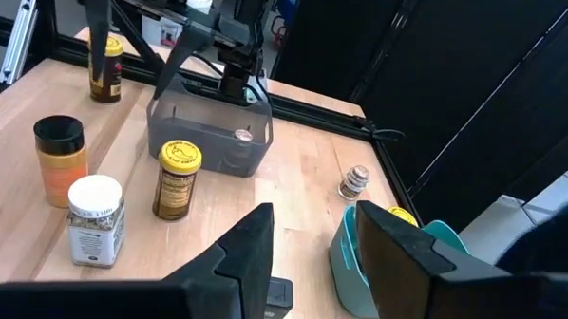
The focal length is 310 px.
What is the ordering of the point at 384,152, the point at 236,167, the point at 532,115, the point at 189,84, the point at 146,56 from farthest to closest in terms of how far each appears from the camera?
1. the point at 532,115
2. the point at 384,152
3. the point at 189,84
4. the point at 146,56
5. the point at 236,167

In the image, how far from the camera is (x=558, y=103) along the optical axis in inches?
54.12

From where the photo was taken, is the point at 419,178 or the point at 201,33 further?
the point at 419,178

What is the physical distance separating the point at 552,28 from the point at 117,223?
159.8 cm

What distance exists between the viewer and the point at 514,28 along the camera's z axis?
1195 millimetres

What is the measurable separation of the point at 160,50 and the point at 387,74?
3.166 feet

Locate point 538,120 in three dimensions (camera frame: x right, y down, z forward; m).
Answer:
(1.184, -0.184, 1.430)

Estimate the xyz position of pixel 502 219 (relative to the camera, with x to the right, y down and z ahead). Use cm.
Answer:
(173.5, 47.8, 242.5)

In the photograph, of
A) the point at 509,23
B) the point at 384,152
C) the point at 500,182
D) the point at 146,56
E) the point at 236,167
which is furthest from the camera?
the point at 500,182

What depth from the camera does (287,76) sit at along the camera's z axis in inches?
60.93

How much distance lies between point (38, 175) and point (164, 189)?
0.582ft

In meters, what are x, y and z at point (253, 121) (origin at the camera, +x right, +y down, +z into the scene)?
(-0.060, -0.075, 0.596)

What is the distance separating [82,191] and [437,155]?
1.616 metres

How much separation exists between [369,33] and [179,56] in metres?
1.186

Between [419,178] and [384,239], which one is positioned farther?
[419,178]

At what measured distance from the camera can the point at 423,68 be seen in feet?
4.303

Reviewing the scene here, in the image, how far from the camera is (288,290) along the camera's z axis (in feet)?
1.014

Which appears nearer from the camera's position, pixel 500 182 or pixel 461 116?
pixel 461 116

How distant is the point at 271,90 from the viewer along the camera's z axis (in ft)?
2.591

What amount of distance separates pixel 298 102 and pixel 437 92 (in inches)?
35.17

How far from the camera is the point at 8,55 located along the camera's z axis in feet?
1.657

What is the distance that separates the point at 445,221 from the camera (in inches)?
74.48

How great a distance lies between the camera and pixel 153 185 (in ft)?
1.467
